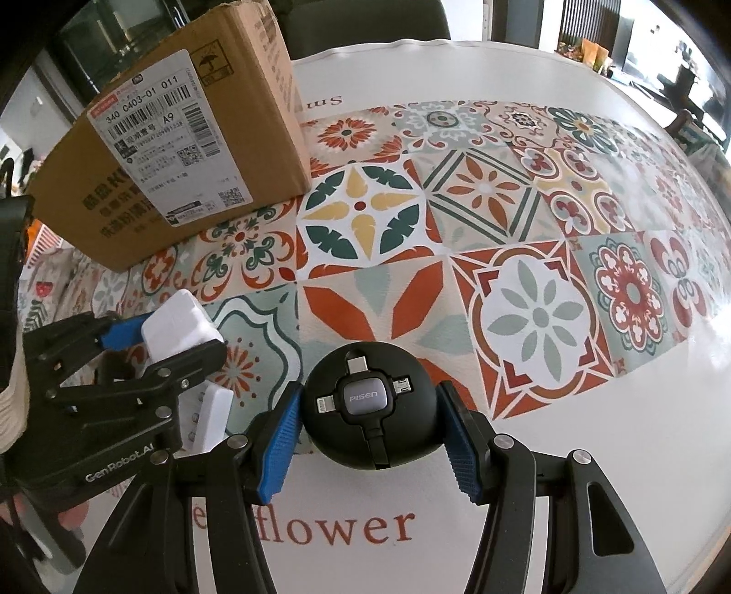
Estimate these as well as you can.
Camera-to-pixel 467,94 range? 0.231 meters.
Camera-to-pixel 525,379 range? 0.132 meters.
Camera-to-patterned tile cloth at 503,229 range? 0.164 meters.
Camera-to-adapter at 178,327 range? 0.133 meters.
Camera-to-pixel 437,337 range? 0.146 meters.
Camera-to-pixel 367,519 range? 0.118 meters.
Depth to pixel 450,540, please. 0.108 meters.
how far away is pixel 368,119 from the camera in this shot 0.226 meters.
